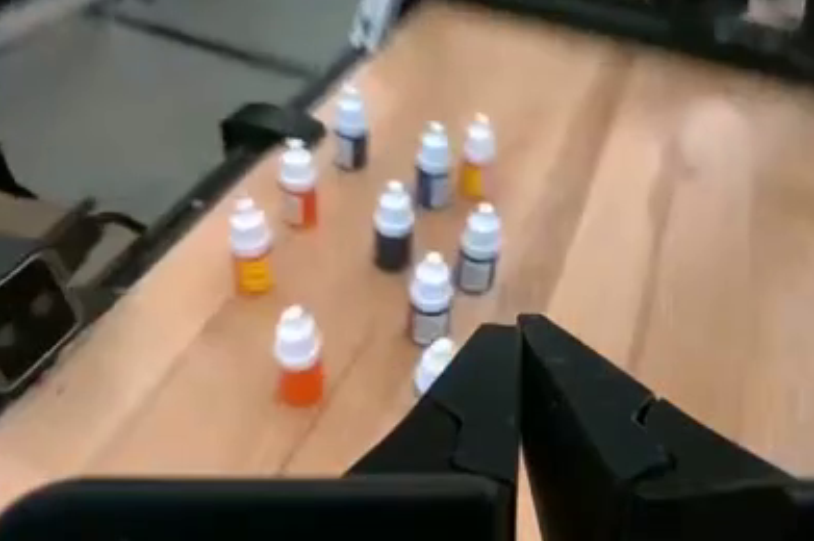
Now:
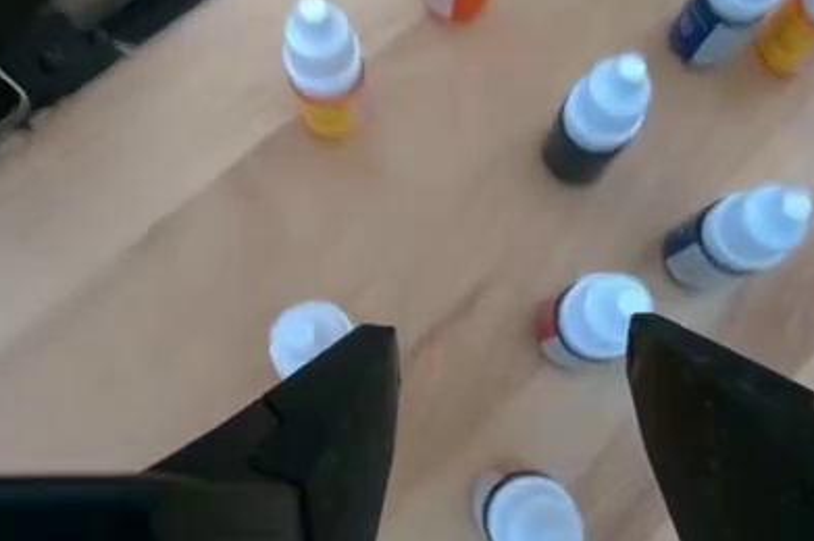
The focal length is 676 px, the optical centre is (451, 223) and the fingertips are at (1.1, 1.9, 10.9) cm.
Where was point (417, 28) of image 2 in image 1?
[285, 233]
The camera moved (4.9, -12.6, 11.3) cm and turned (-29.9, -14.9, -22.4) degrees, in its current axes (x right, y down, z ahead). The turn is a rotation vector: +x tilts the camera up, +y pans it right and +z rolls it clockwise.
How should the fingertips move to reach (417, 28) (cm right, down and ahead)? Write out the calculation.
Same point in image 1: (285, 233)
Lens distortion: small
Without the rotation = (285, 233) rotated by (29.9, 14.9, 22.4) degrees = (538, -180)
Shift in y = -180 − 28 = -208 px
Pixels from centre = -180 − 223 = -403 px
Depth = (focal length × move down − pixels from centre × move ahead) / shift = (676 × (-12.6) − (-403) × 11.3) / (-208) = (-8517.6 − (-4553.9)) / (-208) = -3963.7 / (-208) = 19.1 cm
Right of the camera = (x − centre x) × depth / focal length = (417 − 451) × 19.1 / 676 = -1.0 cm
Down from the camera = (y − centre y) × depth / focal length = (28 − 223) × 19.1 / 676 = -5.5 cm
Offset = (right, down, depth) − fingertips = (-1.0, -5.5, 19.1) − (1.1, 1.9, 10.9) = (-2.1, -7.4, 8.2) cm
Between the fingers? no
